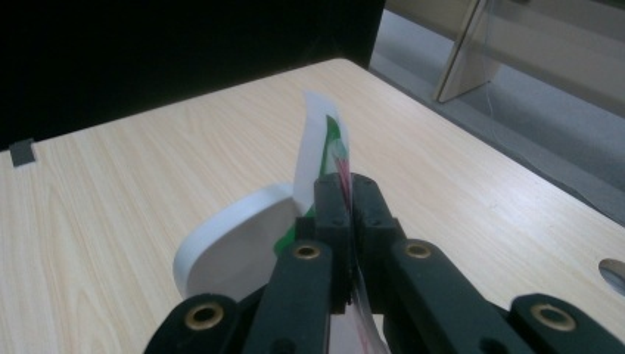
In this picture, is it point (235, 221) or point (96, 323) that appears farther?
point (96, 323)

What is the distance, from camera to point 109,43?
61.5 centimetres

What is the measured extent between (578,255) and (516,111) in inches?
70.62

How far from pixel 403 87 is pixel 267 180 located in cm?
169.2

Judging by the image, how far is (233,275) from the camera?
15.4 cm

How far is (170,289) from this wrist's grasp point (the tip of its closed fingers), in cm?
24.2

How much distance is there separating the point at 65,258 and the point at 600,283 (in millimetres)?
537

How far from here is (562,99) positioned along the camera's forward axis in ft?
6.552

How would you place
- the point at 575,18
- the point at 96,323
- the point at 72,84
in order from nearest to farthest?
1. the point at 96,323
2. the point at 72,84
3. the point at 575,18

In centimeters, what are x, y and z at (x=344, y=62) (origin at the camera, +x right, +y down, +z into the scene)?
(6.3, -22.4, 62.8)

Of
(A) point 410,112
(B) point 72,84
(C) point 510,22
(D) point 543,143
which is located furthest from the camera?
(D) point 543,143

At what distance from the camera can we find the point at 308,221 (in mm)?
87

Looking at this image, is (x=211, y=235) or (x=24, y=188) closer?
(x=211, y=235)

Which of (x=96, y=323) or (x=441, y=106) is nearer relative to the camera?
(x=96, y=323)

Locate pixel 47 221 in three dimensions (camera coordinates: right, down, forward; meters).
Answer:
(-0.269, 0.046, 0.324)

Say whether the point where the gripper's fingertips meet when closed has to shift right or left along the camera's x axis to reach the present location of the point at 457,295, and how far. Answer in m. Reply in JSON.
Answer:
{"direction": "right", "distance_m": 0.016}

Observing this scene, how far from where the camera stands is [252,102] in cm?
50.6

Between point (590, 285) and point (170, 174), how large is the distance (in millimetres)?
477

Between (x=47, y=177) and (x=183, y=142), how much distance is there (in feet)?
0.500

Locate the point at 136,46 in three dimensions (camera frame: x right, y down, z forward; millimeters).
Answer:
(-359, -267, 652)

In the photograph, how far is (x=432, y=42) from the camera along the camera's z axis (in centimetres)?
241.4

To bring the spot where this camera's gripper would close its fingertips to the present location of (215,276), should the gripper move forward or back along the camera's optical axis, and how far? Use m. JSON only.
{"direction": "forward", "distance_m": 0.030}

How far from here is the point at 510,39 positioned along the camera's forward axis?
1429 mm

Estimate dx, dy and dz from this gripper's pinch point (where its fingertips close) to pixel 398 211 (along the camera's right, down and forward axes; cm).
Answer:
(9.3, 3.4, 26.5)

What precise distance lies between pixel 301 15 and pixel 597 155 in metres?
1.673

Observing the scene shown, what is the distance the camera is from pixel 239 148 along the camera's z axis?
0.428 metres

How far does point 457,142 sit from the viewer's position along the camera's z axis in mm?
483
